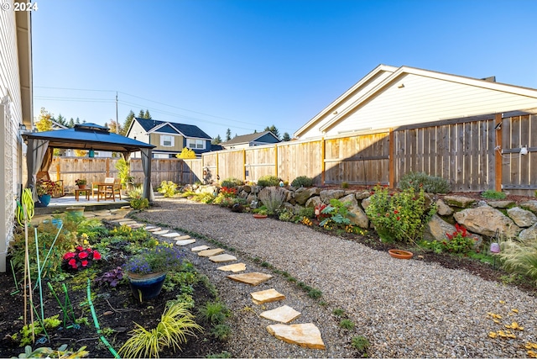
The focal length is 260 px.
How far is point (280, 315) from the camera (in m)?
2.412
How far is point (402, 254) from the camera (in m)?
4.037
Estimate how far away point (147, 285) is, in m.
2.301
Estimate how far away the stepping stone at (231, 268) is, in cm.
357.6
